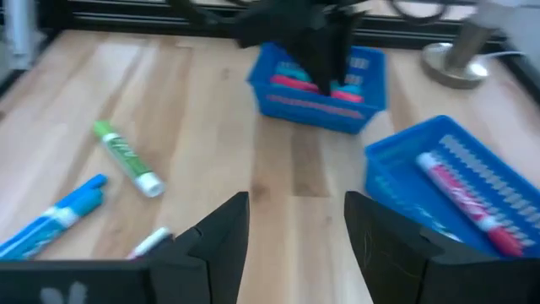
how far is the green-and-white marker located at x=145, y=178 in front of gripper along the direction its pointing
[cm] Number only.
14.2
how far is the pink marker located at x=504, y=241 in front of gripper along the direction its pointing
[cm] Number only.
10.6
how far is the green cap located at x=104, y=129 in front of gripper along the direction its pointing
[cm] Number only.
19.4
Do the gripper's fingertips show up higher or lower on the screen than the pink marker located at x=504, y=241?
higher
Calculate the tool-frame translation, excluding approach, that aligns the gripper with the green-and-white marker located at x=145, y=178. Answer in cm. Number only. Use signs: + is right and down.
-13.2, 5.9
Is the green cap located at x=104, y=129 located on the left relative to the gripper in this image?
yep
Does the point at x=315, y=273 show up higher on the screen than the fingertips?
nope
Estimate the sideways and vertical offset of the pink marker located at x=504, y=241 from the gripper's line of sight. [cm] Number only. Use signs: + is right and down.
20.0, 10.5
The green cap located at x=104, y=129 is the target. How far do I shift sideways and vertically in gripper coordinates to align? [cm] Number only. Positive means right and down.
-19.5, 2.5
